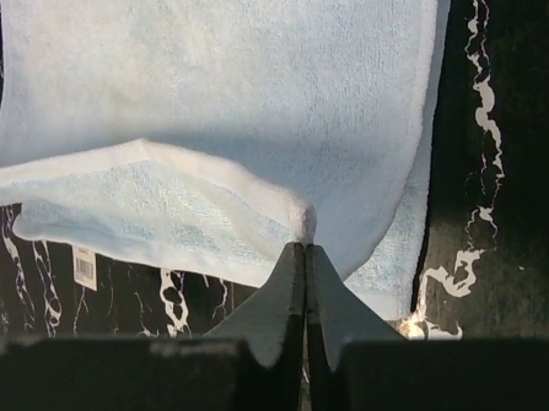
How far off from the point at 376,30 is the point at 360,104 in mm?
31

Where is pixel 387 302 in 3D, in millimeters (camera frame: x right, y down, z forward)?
(50, 43, 212)

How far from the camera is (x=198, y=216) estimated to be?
25.9cm

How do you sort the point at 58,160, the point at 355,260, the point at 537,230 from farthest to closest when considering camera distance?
the point at 58,160 → the point at 355,260 → the point at 537,230

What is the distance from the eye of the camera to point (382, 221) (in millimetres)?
201

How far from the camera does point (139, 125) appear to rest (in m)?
0.287

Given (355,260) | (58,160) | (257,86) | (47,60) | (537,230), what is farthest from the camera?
(47,60)

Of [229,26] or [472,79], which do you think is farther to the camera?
[229,26]

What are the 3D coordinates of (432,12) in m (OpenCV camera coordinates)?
(0.060, -0.074, 0.177)

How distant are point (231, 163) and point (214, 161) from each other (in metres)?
0.011

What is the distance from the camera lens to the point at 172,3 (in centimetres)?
25.4

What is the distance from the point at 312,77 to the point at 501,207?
3.81 inches

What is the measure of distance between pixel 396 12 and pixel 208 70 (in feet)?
0.340

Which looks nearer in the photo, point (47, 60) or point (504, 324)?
point (504, 324)

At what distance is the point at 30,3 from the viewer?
1.123 feet

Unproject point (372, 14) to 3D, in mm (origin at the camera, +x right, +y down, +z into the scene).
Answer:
(40, -78, 191)

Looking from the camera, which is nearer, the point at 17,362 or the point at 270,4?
the point at 17,362

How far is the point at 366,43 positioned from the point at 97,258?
25.6cm

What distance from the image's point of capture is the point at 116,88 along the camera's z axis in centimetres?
29.7

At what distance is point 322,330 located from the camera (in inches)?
3.25

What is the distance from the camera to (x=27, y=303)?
44.1 centimetres

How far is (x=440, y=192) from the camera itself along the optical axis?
191 mm

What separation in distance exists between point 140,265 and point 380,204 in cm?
18.7
